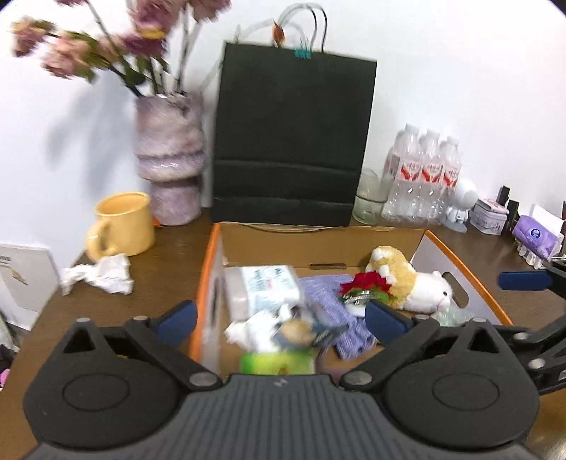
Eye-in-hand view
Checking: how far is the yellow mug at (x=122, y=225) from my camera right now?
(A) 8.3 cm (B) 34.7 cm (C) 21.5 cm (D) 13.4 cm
(B) 34.7 cm
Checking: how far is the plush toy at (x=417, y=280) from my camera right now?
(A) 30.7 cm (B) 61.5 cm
(A) 30.7 cm
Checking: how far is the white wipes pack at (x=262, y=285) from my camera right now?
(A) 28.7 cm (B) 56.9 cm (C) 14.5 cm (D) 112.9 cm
(A) 28.7 cm
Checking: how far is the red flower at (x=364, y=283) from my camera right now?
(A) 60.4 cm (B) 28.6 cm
(B) 28.6 cm
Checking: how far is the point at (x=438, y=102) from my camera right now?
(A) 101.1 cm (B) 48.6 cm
(B) 48.6 cm
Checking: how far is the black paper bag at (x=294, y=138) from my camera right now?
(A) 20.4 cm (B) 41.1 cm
(B) 41.1 cm
